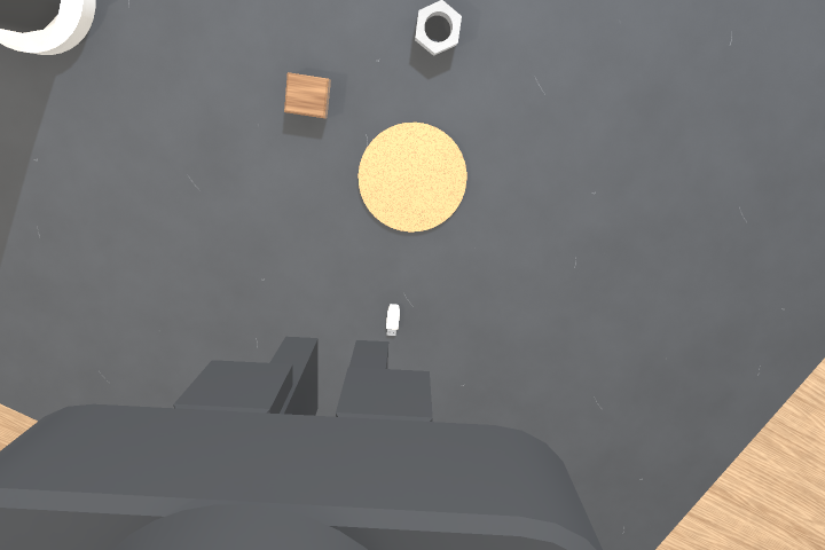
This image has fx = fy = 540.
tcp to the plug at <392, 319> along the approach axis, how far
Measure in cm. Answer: 30.0 cm.
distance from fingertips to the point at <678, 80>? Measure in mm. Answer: About 399 mm from the point at <678, 80>.
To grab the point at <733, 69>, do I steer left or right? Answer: Going by the photo, right.
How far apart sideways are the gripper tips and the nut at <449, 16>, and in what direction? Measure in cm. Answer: I'd say 4.9 cm to the right.
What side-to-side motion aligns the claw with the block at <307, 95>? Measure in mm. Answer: Approximately 58 mm to the left.
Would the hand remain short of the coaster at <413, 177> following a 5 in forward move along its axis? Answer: Yep.
